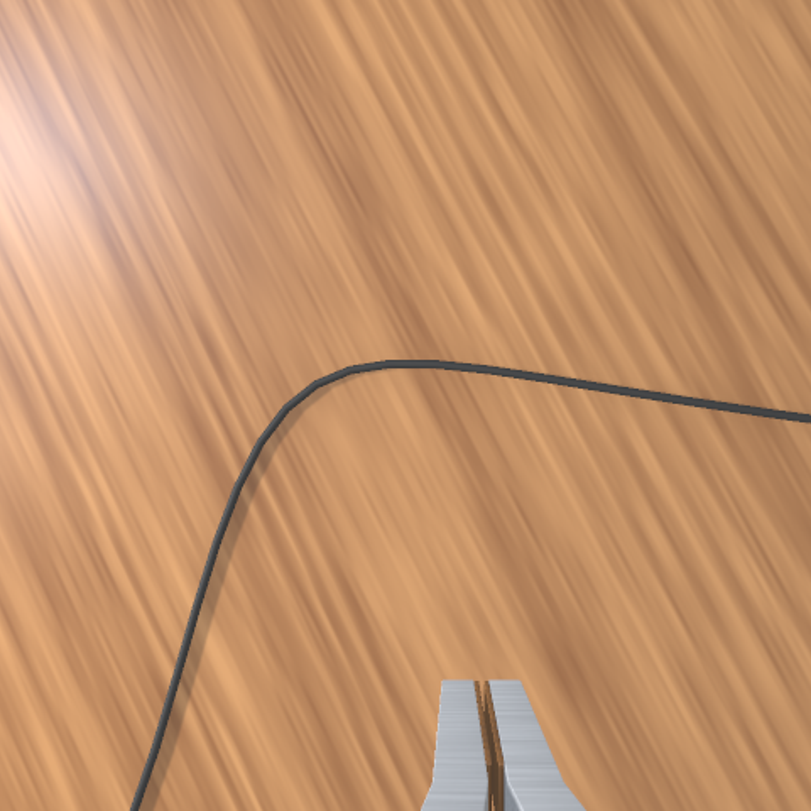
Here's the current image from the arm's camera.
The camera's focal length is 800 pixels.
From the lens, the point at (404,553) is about 28.0 centimeters away.
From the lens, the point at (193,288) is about 29.2 centimeters away.
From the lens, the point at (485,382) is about 28.2 centimeters away.
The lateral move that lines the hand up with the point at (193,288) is 9.3 centimeters left.
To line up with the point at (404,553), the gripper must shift left.
